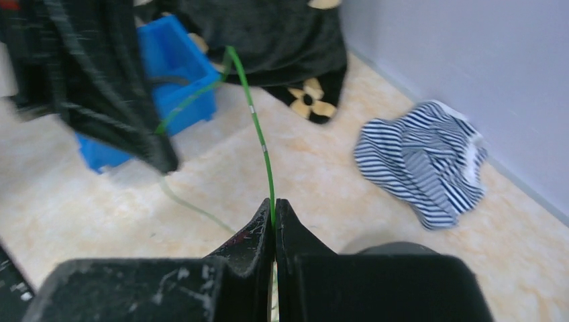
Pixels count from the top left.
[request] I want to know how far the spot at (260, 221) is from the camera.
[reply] 10.6cm.
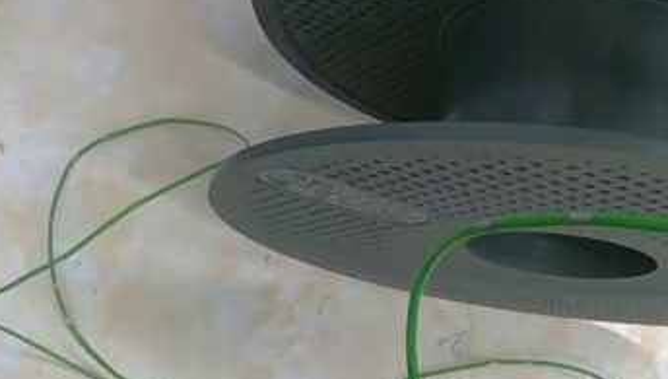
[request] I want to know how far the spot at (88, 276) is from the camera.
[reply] 32.9cm.
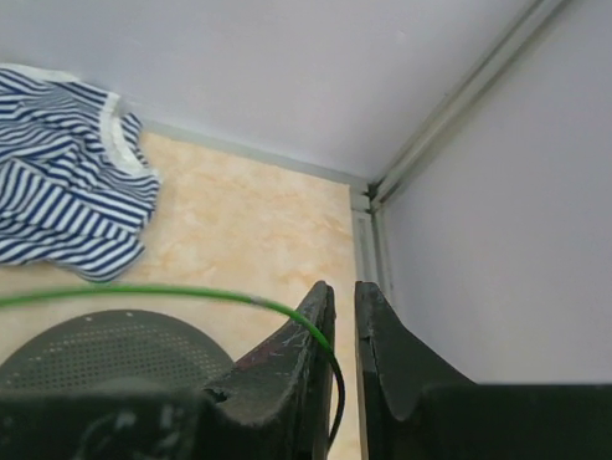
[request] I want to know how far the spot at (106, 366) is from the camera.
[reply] 42.2cm.
